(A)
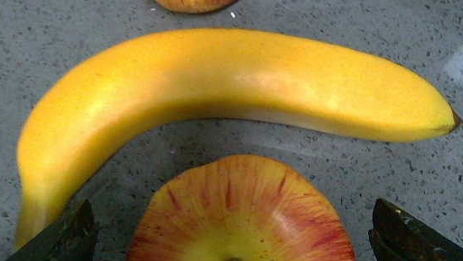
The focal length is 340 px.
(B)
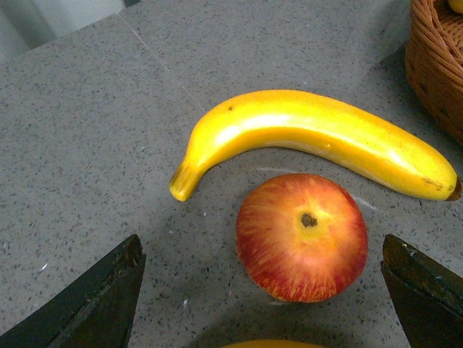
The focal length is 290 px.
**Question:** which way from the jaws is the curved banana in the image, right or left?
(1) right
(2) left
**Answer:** (1)

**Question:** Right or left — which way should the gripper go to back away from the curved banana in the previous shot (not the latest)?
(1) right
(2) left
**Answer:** (1)

